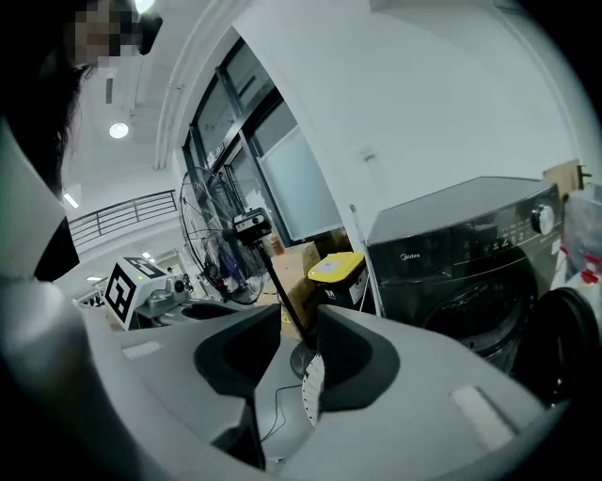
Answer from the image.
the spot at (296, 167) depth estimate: 154.8 cm
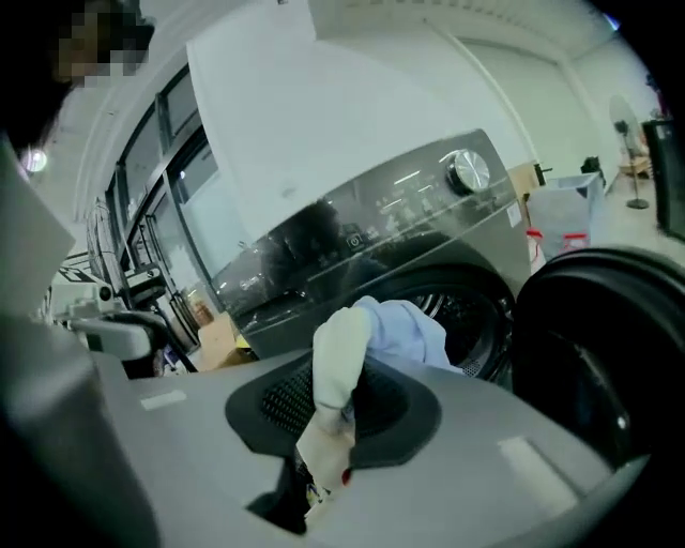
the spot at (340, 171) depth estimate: 86.1 cm
